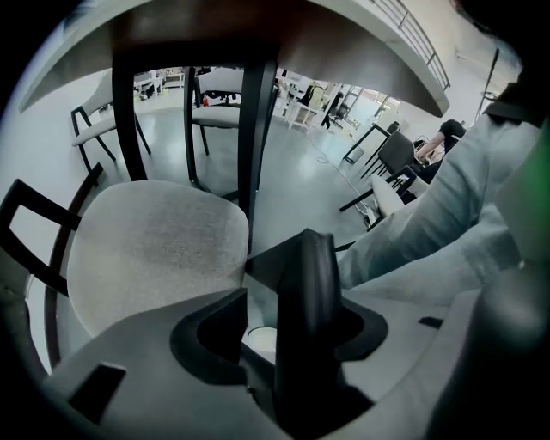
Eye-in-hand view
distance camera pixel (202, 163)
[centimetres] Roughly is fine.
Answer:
Approx. 90 cm.
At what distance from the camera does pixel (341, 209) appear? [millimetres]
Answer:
Approx. 1075 mm.
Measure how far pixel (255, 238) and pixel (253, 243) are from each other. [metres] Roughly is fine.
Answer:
Approx. 0.04 m.
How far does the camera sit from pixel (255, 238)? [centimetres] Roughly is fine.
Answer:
Approx. 73 cm.
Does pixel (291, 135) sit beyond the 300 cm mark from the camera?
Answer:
No.
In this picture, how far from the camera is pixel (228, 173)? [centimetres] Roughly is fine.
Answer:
Approx. 92 cm.
